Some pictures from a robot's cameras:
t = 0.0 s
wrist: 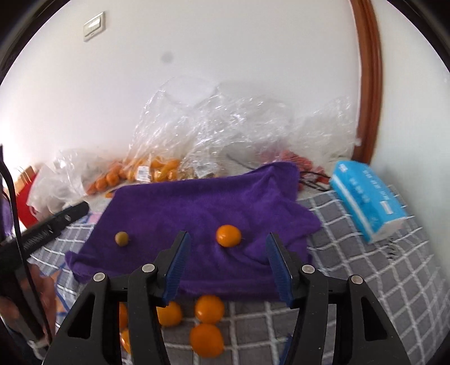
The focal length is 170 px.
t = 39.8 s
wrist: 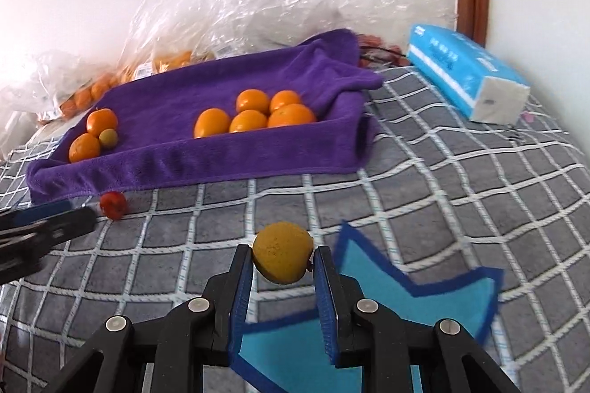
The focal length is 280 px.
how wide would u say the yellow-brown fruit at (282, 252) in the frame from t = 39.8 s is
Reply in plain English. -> Around 0.024 m across.
